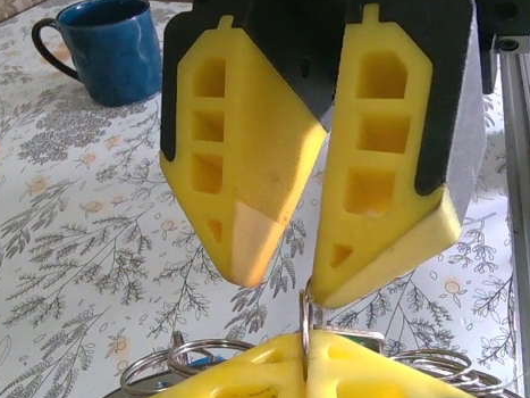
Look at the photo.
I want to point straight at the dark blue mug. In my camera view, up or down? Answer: Should be up.
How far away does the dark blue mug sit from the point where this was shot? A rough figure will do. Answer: Around 40 cm.
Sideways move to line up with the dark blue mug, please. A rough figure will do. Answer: Best guess: 18 cm to the left.
